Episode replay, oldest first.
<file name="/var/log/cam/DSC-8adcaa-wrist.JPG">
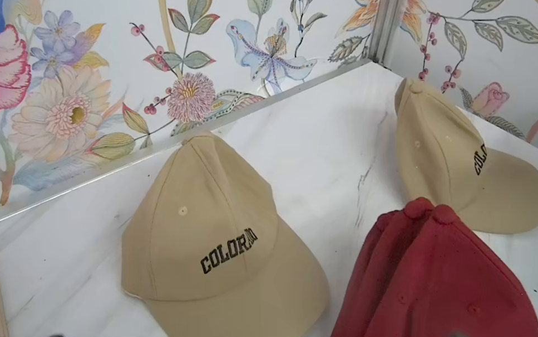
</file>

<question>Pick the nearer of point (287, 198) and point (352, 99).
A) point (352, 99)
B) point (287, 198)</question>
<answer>B)</answer>
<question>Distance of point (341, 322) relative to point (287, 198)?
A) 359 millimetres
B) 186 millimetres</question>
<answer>B)</answer>
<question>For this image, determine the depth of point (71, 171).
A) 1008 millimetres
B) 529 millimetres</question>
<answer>B)</answer>
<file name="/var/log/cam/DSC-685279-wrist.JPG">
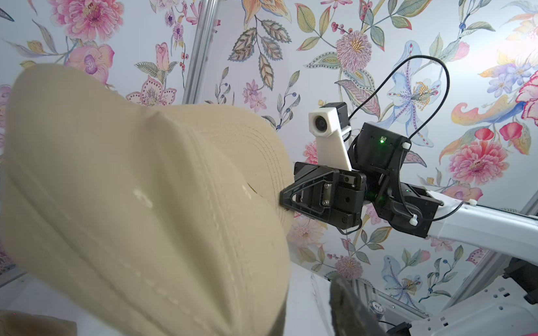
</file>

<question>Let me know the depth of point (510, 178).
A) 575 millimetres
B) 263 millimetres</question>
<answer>A)</answer>
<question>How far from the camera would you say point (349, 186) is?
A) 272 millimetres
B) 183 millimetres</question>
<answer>A)</answer>
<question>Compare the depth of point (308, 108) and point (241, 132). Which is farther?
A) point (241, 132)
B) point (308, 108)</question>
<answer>B)</answer>
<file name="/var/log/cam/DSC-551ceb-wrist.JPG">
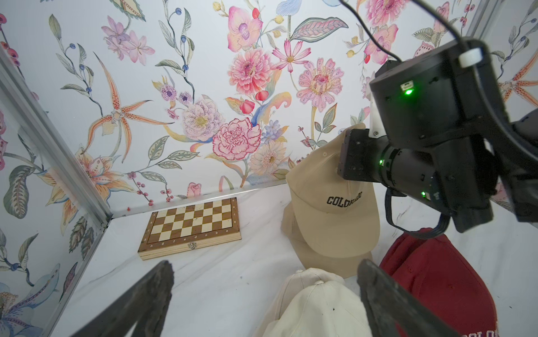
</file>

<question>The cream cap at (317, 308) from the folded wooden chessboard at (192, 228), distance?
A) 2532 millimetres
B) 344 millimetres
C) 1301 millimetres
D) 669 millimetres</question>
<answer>B)</answer>
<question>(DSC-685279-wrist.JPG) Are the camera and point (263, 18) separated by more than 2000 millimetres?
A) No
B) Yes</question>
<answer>A)</answer>
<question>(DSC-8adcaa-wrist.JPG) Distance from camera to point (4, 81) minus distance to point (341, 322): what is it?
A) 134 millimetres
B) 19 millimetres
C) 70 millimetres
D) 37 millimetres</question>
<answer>C)</answer>
